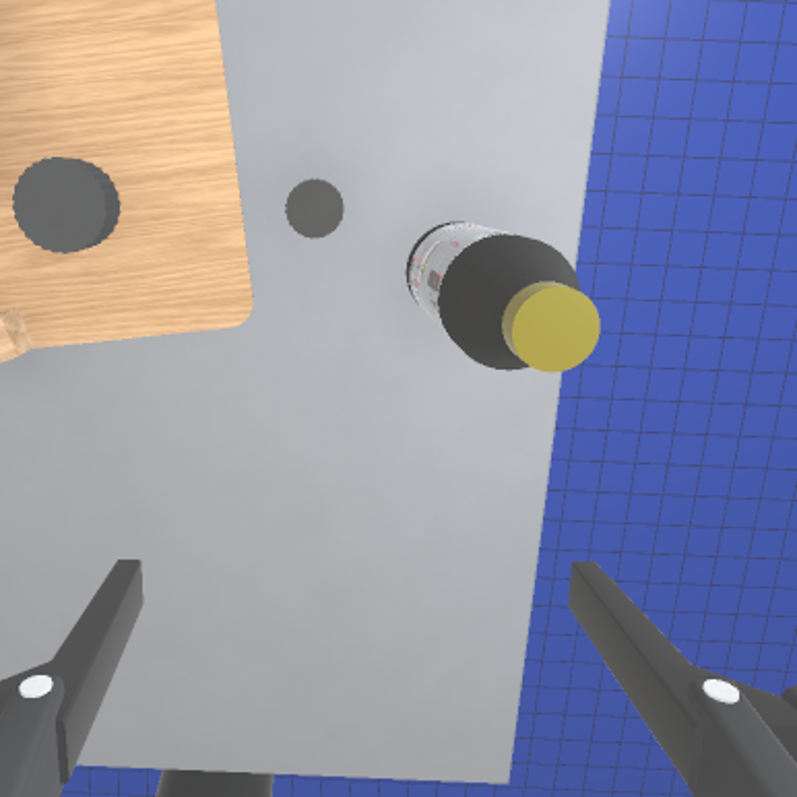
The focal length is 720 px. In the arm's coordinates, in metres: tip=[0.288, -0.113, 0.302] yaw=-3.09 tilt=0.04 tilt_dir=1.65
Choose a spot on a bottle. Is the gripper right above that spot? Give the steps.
Bottle: pixel (502, 298)
Spot straight below the gripper: (323, 325)
Gap right in the picture ≈ 0.063 m
Gap up in the picture ≈ 0.040 m
Picture right, in the arm's axes = (cos(yaw), sin(yaw)) = (cos(-3.09), sin(-3.09)) = (-0.999, -0.052)
Picture up, in the arm's axes = (-sin(yaw), cos(yaw)) = (0.052, -0.999)
Move = gap right × picture right + gap up × picture up = 0.063 × (-0.999, -0.052) + 0.040 × (0.052, -0.999) = (-0.061, -0.043) m
Target = tip + move = (0.288, -0.113) + (-0.061, -0.043) = (0.227, -0.156) m
Distance to move = √((-0.061)² + (-0.043)²) = 0.075 m
Lined up (within 0.02 m)? 0.075 ≥ 0.02, so no
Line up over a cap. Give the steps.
Cap: pixel (314, 209)
Spot straight below the gripper: (323, 325)
Gap right in the picture ≈ -0.005 m
Gap up in the picture ≈ 0.068 m
Picture right, in the arm's axes = (cos(yaw), sin(yaw)) = (cos(-3.09), sin(-3.09)) = (-0.999, -0.052)
Picture up, in the arm's axes = (-sin(yaw), cos(yaw)) = (0.052, -0.999)
Move = gap right × picture right + gap up × picture up = -0.005 × (-0.999, -0.052) + 0.068 × (0.052, -0.999) = (0.009, -0.068) m
Target = tip + move = (0.288, -0.113) + (0.009, -0.068) = (0.297, -0.181) m
Distance to move = √(0.009² + (-0.068)²) = 0.069 m
Lined up before the move (within 0.02 m)? 0.069 ≥ 0.02, so no
